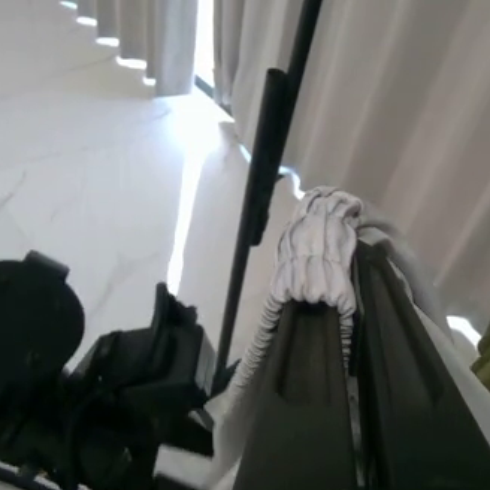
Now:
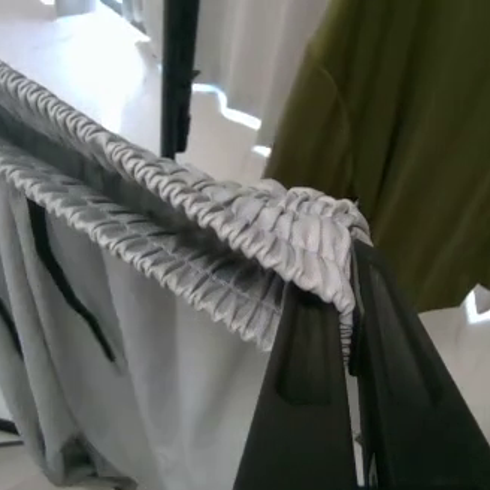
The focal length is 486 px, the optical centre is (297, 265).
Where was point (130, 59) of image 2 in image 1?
[214, 136]
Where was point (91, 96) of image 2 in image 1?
[175, 170]
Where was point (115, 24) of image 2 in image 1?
[205, 105]
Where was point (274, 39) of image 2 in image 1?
[352, 132]
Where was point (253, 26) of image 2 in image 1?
[333, 118]
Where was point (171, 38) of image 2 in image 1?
[263, 144]
